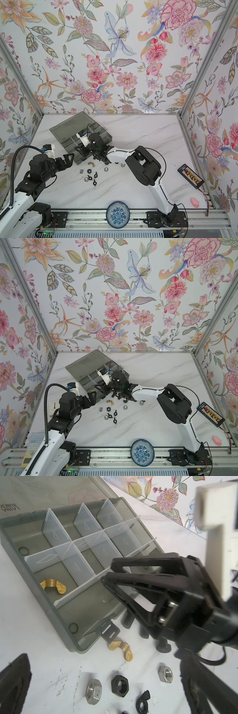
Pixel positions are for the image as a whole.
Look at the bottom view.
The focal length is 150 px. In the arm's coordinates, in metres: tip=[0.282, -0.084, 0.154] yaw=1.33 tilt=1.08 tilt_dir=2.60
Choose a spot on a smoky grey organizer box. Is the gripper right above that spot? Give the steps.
Smoky grey organizer box: at (22, 541)
Spot straight below the gripper: (50, 669)
Gap right in the picture ≈ -0.075 m
Gap up in the picture ≈ 0.173 m
Picture right, in the arm's axes = (cos(yaw), sin(yaw)) = (cos(1.33), sin(1.33)) = (0.238, 0.971)
Picture up, in the arm's axes = (-sin(yaw), cos(yaw)) = (-0.971, 0.238)
Move = gap right × picture right + gap up × picture up = -0.075 × (0.238, 0.971) + 0.173 × (-0.971, 0.238) = (-0.186, -0.032) m
Target = tip + move = (0.282, -0.084) + (-0.186, -0.032) = (0.096, -0.116) m
Length of the move = √((-0.186)² + (-0.032)²) = 0.189 m
Lined up (within 0.02 m)? 0.189 ≥ 0.02, so no
